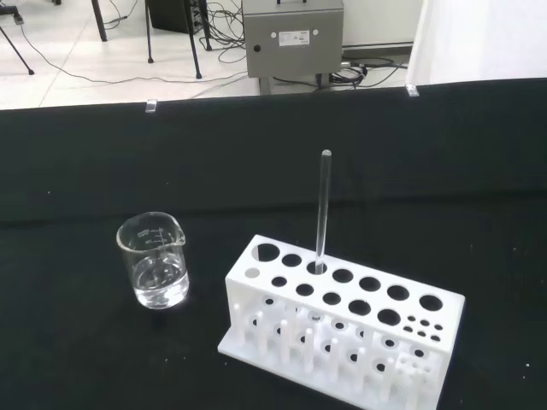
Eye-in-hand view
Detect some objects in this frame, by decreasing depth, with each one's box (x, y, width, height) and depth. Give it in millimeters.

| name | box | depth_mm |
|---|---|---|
| black cable | [199, 1, 47, 63] | 3020 |
| black cable | [343, 56, 65, 13] | 2786 |
| black cable | [330, 67, 37, 22] | 2637 |
| gray metal box | [243, 0, 101, 78] | 2356 |
| glass beaker | [116, 212, 73, 97] | 631 |
| white test tube rack | [218, 236, 247, 174] | 519 |
| glass stirring rod | [315, 149, 17, 125] | 424 |

